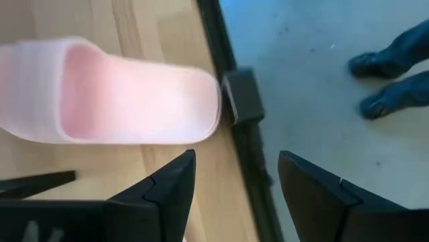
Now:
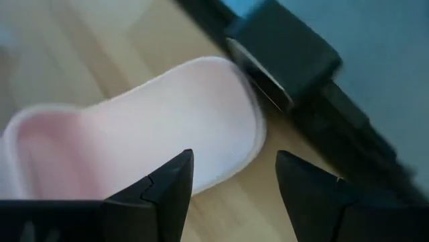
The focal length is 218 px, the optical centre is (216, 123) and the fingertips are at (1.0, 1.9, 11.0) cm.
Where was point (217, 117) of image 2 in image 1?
[193, 108]
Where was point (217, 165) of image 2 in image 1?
[179, 134]
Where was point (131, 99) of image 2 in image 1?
[144, 69]
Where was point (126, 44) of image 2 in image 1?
[154, 27]
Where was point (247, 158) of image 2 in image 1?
[197, 139]
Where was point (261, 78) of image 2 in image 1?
[229, 103]
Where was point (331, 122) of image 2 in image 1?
[249, 142]
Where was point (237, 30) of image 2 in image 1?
[231, 76]
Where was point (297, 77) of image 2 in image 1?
[244, 114]
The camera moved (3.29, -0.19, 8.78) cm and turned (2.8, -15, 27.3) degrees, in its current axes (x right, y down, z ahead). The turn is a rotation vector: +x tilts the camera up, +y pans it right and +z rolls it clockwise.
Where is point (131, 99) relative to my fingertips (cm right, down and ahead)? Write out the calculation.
Same point in image 1: (144, 69)
Lens distortion: small
With the camera's turn undone = (144, 69) rotated by (-2.8, 15, -27.3) degrees = (189, 106)
Disparity in x = 189 - 131 = 58 px
Pixels from centre = 189 - 216 = -27 px
Depth = (focal length · move right - pixels from centre · move ahead) / disparity = (218 · 3.29 - (-27) · 8.78) / 58 = (717.22 - (-237.06)) / 58 = 954.28 / 58 = 16.5 cm
Right of the camera = (x - centre x) · depth / focal length = (131 - 216) · 16.5 / 218 = -6.4 cm
Down from the camera = (y - centre y) · depth / focal length = (99 - 123) · 16.5 / 218 = -1.8 cm
Offset = (right, down, depth) - fingertips = (-6.4, -1.8, 16.5) - (1.0, 1.9, 11.0) = (-7.4, -3.7, 5.5) cm
Between the fingers? no
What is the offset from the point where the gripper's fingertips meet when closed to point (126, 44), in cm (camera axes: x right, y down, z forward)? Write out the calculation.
Same point in image 1: (154, 27)
Lens distortion: small
With the camera's turn undone = (154, 27) rotated by (-2.8, 15, -27.3) degrees = (180, 68)
Disparity in x = 180 - 126 = 54 px
Pixels from centre = 180 - 216 = -36 px
Depth = (focal length · move right - pixels from centre · move ahead) / disparity = (218 · 3.29 - (-36) · 8.78) / 54 = (717.22 - (-316.08)) / 54 = 1033.3 / 54 = 19.1 cm
Right of the camera = (x - centre x) · depth / focal length = (126 - 216) · 19.1 / 218 = -7.9 cm
Down from the camera = (y - centre y) · depth / focal length = (44 - 123) · 19.1 / 218 = -6.9 cm
Offset = (right, down, depth) - fingertips = (-7.9, -6.9, 19.1) - (1.0, 1.9, 11.0) = (-8.9, -8.8, 8.1) cm
Between the fingers? no
